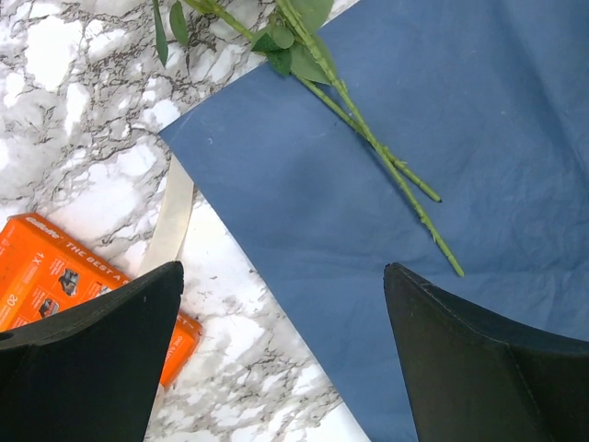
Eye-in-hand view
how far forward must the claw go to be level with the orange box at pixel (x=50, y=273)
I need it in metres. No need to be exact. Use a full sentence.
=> The orange box at pixel (x=50, y=273) lies ahead of the gripper tips, along the gripper axis, by 0.07 m.
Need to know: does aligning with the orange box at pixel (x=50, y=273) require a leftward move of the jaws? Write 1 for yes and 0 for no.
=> 1
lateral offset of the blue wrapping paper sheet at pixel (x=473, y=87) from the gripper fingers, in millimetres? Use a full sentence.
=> Measured sideways from the fingers, the position of the blue wrapping paper sheet at pixel (x=473, y=87) is 144 mm right.
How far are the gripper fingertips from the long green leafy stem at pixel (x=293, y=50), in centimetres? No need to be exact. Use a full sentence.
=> From the fingertips, the distance to the long green leafy stem at pixel (x=293, y=50) comes to 19 cm.
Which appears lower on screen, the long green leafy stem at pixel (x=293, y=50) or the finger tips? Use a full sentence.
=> The finger tips are lower in the photo.
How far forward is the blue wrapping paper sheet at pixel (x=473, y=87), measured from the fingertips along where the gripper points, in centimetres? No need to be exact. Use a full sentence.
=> The remaining forward travel before the fingers are even with the blue wrapping paper sheet at pixel (x=473, y=87) is 18 cm.
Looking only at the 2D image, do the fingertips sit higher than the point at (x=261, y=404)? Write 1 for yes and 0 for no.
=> 1.
